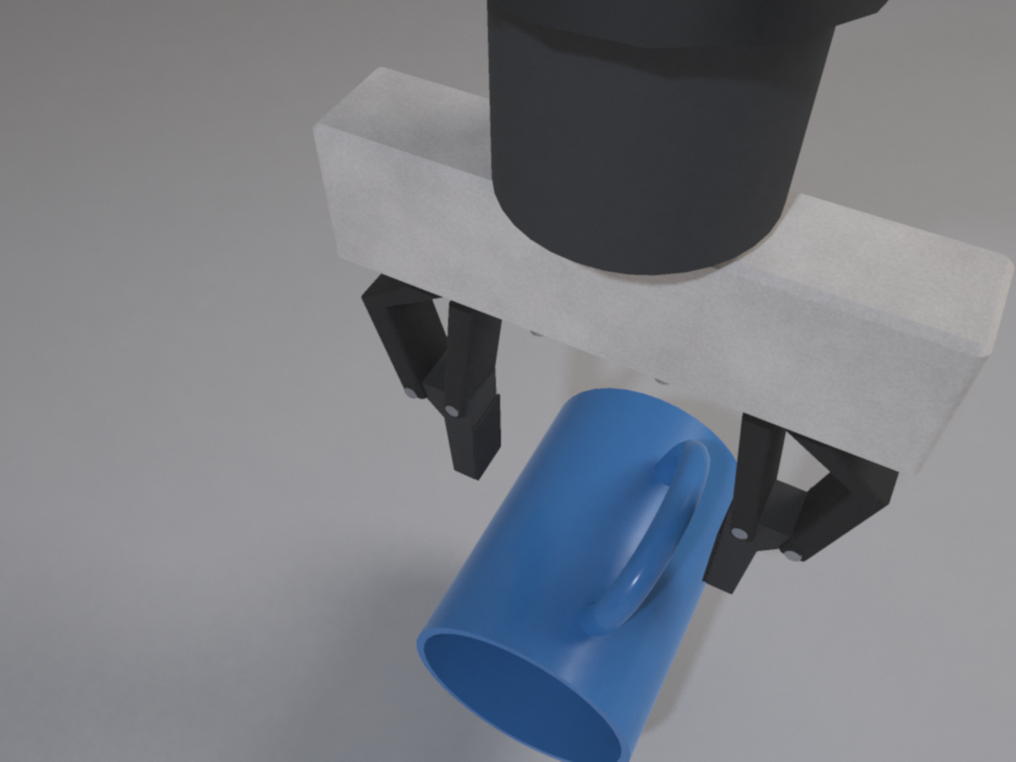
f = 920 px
Between the surface at <636, 435> and the surface at <452, 560>, the one lying at greater depth is the surface at <452, 560>.
The camera sees the mug located at <571, 564> at a depth of 295 millimetres.
Between the surface at <582, 648> and the surface at <217, 196>, the one more in the foreground is the surface at <582, 648>.
